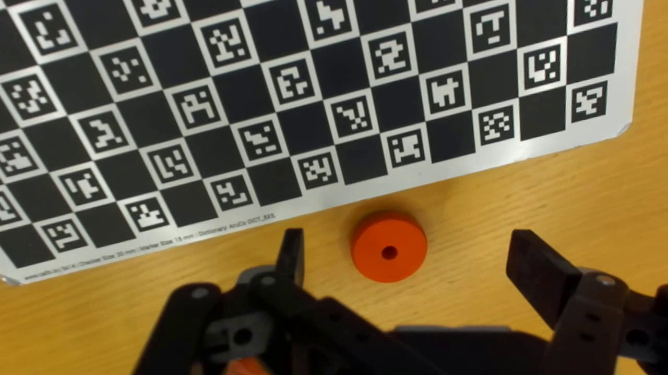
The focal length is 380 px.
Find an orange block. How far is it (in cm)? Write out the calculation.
Location: (389, 236)
Edge pixels: (350, 250), (426, 242)
Apparent size = √((426 - 350)² + (250 - 242)²) = 76 px
Actual size ≈ 3.7 cm
Distance = focal length · actual size / apparent size = 380 · 3.7 / 76 = 18.5 cm
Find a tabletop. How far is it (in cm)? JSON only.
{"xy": [600, 208], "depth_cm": 19.3}
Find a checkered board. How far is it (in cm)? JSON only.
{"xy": [305, 127], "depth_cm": 16.1}
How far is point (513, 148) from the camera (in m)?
0.171
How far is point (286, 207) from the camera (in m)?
0.176
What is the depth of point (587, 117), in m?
0.167
